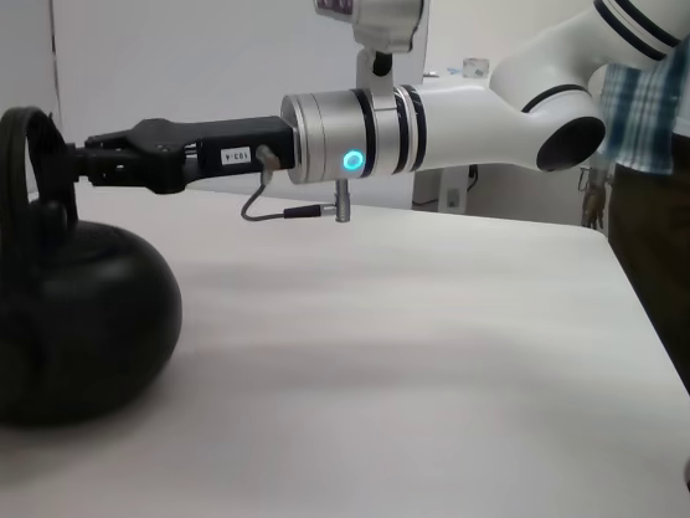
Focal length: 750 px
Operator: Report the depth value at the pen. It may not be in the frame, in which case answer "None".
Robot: None
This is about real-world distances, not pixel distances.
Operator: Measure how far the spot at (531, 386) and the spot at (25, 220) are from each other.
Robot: 11.9 inches
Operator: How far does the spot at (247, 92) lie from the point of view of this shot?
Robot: 32.4 inches
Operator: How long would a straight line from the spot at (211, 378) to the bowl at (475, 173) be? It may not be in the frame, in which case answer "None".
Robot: None
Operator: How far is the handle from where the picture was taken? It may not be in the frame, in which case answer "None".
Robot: 14.2 inches
